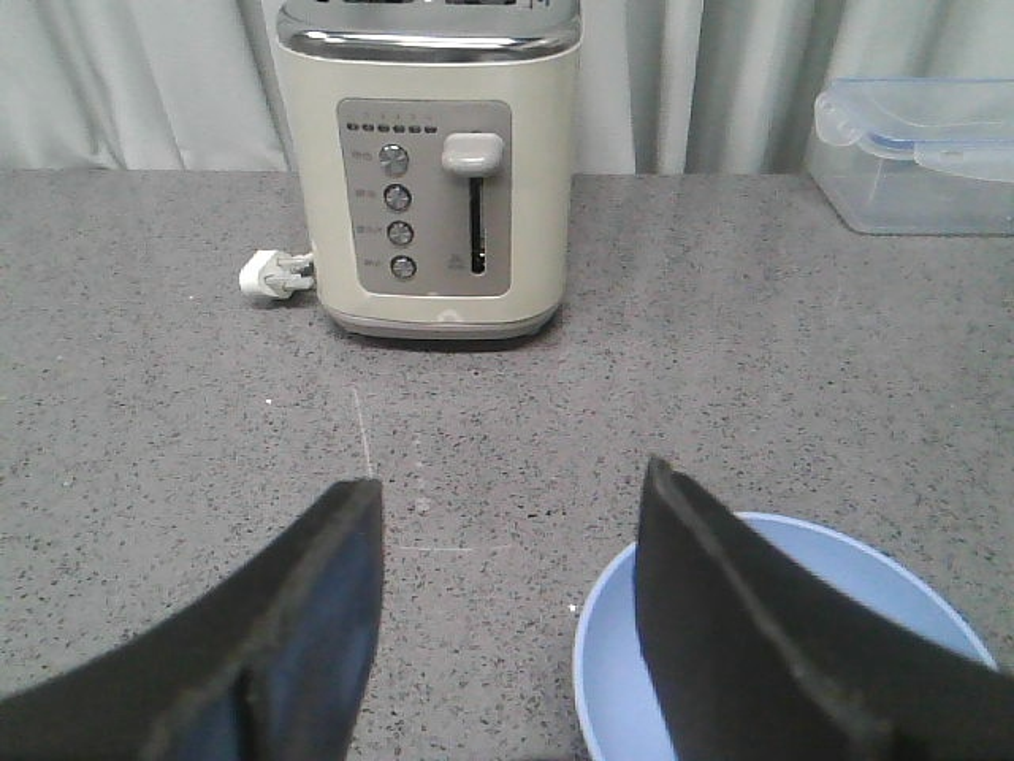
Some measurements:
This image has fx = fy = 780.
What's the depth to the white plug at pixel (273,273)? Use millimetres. It's roughly 493 mm from the lens.
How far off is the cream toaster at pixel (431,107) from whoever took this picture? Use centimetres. About 36.6 cm from the camera.
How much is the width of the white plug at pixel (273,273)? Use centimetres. Roughly 3.9 cm.
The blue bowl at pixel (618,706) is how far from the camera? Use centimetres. Approximately 27.2 cm.
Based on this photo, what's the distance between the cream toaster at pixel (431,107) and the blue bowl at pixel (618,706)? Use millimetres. Roughly 266 mm in a straight line.
